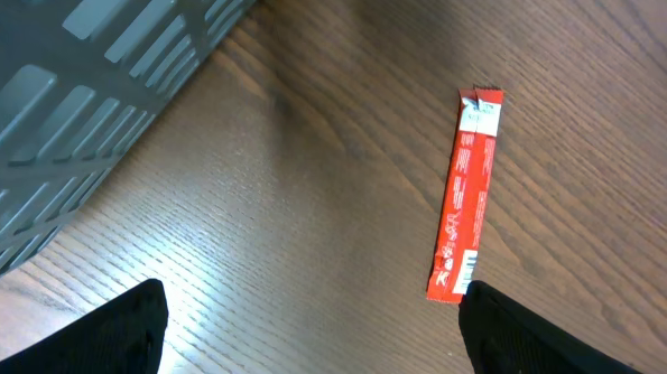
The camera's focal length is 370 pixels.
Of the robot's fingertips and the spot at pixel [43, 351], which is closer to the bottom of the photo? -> the spot at pixel [43, 351]
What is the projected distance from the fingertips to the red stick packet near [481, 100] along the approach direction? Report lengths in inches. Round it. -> about 7 inches
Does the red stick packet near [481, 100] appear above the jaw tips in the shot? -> yes
